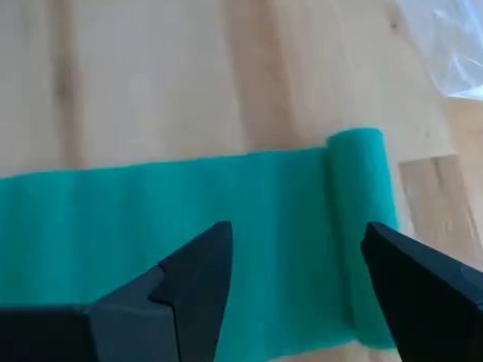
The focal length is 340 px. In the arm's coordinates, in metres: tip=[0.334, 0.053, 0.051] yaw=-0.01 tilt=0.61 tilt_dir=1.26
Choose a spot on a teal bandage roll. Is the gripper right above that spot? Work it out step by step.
Teal bandage roll: at (45, 237)
Spot straight below the gripper: (267, 240)
Gap right in the picture ≈ -0.097 m
Gap up in the picture ≈ -0.001 m
Picture right, in the arm's axes = (cos(yaw), sin(yaw)) = (cos(-0.01), sin(-0.01)) = (1.000, -0.010)
Picture up, in the arm's axes = (-sin(yaw), cos(yaw)) = (0.010, 1.000)
Move = gap right × picture right + gap up × picture up = -0.097 × (1.000, -0.010) + (-0.001) × (0.010, 1.000) = (-0.097, 0.000) m
New position = tip + move = (0.334, 0.053) + (-0.097, 0.000) = (0.237, 0.053) m
Length of the move = √((-0.097)² + 0.000²) = 0.097 m
Lined up (within 0.02 m)? 0.097 ≥ 0.02, so no
